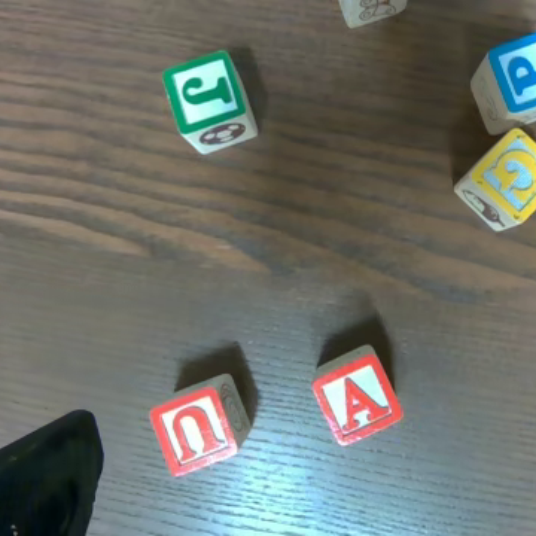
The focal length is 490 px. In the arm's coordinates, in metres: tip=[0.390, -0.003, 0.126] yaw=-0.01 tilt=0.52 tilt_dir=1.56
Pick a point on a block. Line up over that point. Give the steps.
Block: at (353, 398)
Where the gripper would land: (330, 364)
Gap right in the picture ≈ 0.009 m
Gap up in the picture ≈ -0.013 m
Picture right, in the arm's axes = (cos(yaw), sin(yaw)) = (cos(-0.01), sin(-0.01)) = (1.000, -0.010)
Picture up, in the arm's axes = (-sin(yaw), cos(yaw)) = (0.010, 1.000)
Move = gap right × picture right + gap up × picture up = 0.009 × (1.000, -0.010) + (-0.013) × (0.010, 1.000) = (0.009, -0.013) m
Target = tip + move = (0.390, -0.003) + (0.009, -0.013) = (0.399, -0.016) m
Distance to move = √(0.009² + (-0.013)²) = 0.016 m
Lined up already (within 0.02 m)? 0.016 < 0.02, so yes
